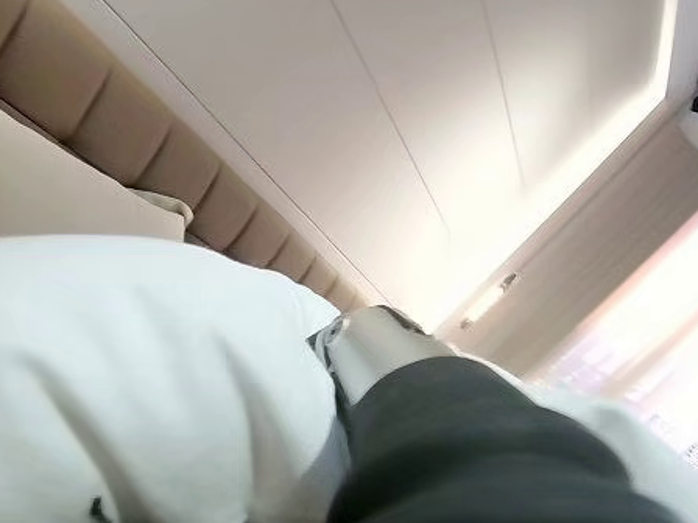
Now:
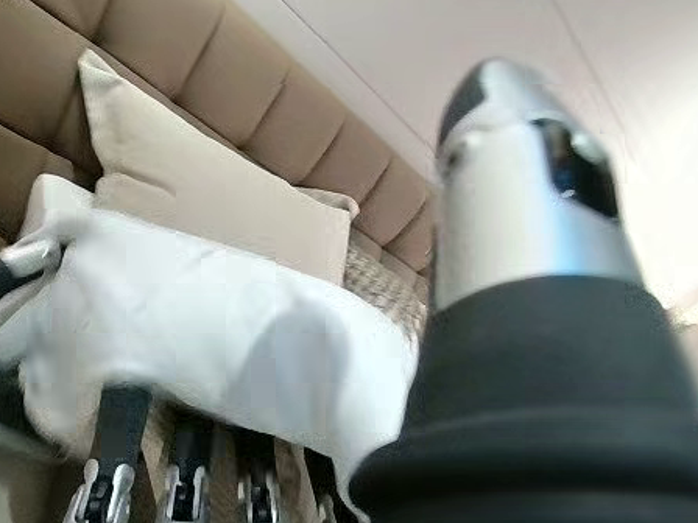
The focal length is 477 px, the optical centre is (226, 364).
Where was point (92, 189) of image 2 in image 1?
out of view
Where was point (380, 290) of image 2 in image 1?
hidden
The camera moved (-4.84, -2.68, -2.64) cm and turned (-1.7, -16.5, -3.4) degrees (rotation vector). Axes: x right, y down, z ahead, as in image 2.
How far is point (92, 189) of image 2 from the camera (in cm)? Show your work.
Match in image 1: out of view, so can't triangulate
Depth ~ 101.1 cm
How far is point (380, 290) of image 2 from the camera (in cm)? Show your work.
Match in image 1: hidden, so can't triangulate
Depth ~ 127.3 cm
